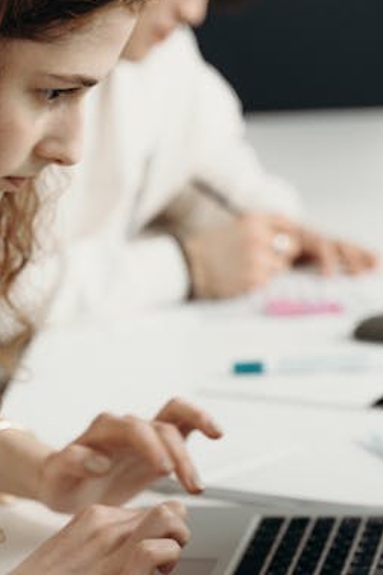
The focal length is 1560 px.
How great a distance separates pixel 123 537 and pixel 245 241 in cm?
104

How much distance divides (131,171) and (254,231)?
0.23m

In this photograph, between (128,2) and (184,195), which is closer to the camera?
(128,2)

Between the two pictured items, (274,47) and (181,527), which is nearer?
(181,527)

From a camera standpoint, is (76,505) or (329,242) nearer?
(76,505)

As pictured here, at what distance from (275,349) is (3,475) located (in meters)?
0.54

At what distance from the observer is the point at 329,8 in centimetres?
468

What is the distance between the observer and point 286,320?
75.1 inches

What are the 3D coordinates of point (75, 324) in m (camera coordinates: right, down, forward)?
(-0.14, 0.05, 1.90)

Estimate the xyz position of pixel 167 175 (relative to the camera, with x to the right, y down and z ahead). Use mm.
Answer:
(-35, -167, 2350)

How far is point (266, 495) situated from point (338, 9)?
352 cm

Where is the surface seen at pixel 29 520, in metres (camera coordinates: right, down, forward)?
(-0.14, 0.20, 1.29)

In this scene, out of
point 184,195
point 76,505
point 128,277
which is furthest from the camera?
point 184,195

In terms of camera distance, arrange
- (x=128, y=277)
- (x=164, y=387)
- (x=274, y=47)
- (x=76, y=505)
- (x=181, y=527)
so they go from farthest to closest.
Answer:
(x=274, y=47)
(x=128, y=277)
(x=164, y=387)
(x=76, y=505)
(x=181, y=527)

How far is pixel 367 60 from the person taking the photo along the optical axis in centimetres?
471

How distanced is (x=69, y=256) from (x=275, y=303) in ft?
0.86

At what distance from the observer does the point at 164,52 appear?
244 cm

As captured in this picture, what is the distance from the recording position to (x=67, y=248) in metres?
1.95

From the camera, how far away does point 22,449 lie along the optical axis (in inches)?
51.7

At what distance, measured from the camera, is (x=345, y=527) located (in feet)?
3.95

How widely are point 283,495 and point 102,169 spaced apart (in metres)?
0.93

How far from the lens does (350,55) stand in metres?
4.70

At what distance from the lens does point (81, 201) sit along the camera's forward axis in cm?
215
